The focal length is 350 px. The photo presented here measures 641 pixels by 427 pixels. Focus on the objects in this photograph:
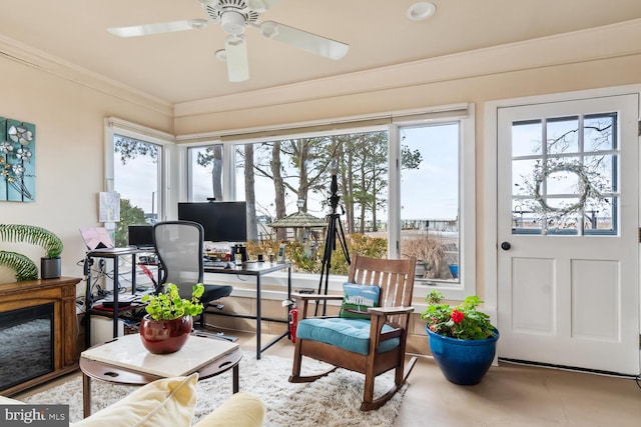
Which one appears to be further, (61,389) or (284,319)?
(284,319)

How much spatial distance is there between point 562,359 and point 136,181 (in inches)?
161

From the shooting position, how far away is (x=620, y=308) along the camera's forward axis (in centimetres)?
248

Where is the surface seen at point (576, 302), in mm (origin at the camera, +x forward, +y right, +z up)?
(2590, 1877, -654)

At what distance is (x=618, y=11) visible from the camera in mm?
2232

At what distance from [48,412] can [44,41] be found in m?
2.98

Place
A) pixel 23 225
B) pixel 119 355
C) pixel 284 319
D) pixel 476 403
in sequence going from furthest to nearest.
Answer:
pixel 284 319 → pixel 23 225 → pixel 476 403 → pixel 119 355

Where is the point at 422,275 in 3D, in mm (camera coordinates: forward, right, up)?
(3084, 888, -543)

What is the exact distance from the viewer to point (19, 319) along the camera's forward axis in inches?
90.0

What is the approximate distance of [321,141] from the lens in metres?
3.50

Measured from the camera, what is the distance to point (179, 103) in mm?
3953

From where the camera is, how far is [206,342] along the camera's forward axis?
1849 mm

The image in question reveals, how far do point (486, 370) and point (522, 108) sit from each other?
195cm

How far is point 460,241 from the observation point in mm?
2953

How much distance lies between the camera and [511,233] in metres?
2.77

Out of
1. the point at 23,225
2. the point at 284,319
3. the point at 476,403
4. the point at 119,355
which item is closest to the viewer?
the point at 119,355

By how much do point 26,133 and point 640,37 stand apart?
4402 mm

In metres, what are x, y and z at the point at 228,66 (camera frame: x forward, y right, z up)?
(2.11, -0.55, 0.88)

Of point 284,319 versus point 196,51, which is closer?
point 196,51

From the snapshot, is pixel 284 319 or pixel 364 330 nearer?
pixel 364 330

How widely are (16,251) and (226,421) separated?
2.76 meters

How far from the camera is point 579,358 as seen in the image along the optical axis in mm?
2574

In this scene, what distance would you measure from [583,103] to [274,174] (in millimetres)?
2680
